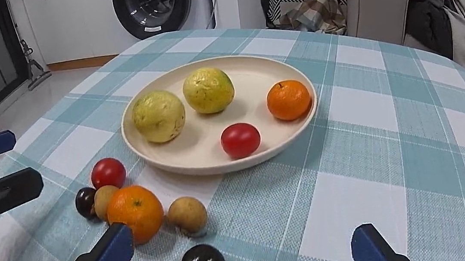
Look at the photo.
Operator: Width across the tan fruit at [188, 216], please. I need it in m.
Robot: Probably around 0.027 meters.
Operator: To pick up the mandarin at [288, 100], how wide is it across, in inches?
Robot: The mandarin at [288, 100]: about 1.7 inches.
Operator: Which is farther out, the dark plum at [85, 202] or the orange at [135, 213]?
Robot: The more distant is the dark plum.
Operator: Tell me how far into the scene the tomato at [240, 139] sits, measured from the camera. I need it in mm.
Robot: It's about 207 millimeters away.
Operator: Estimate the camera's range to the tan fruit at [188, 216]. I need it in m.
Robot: Maybe 0.165 meters.
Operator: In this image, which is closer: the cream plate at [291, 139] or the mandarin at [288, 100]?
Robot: It's the cream plate.
